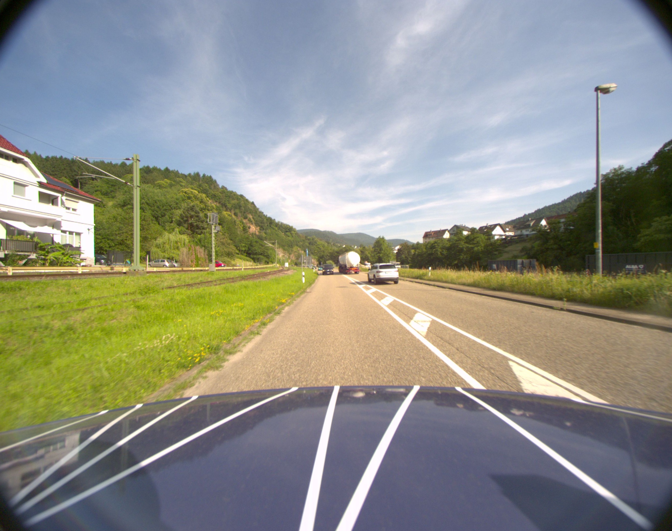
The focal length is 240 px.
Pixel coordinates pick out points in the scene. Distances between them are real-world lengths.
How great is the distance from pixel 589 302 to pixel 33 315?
51.9ft

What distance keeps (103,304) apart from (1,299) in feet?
10.6

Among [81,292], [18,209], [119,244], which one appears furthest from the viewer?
[119,244]

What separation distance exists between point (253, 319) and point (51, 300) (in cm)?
780

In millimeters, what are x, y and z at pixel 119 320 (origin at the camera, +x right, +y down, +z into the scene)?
(-5443, 1312, 5910)

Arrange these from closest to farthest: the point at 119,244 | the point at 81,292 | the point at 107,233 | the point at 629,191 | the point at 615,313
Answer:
the point at 615,313, the point at 81,292, the point at 107,233, the point at 119,244, the point at 629,191

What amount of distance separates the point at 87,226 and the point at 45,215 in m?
5.22

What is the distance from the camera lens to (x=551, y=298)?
861 centimetres

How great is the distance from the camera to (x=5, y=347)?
3900 mm

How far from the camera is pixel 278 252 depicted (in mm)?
64875

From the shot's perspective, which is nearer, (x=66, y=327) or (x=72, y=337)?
(x=72, y=337)

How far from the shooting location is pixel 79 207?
27.5 meters

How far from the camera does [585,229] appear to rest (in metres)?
64.4

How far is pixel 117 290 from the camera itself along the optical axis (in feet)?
36.3

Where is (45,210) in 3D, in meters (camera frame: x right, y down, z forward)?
(-28.72, -5.70, 23.23)

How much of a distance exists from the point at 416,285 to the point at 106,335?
16.7 metres

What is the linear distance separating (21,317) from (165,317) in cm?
324

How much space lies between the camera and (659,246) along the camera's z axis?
2258 inches

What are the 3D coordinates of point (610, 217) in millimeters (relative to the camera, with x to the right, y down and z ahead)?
(69436, -12707, 59899)

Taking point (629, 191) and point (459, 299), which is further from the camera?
point (629, 191)

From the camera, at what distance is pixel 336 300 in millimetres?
11404

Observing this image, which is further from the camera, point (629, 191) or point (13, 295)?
point (629, 191)

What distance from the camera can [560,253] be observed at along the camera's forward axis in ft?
243
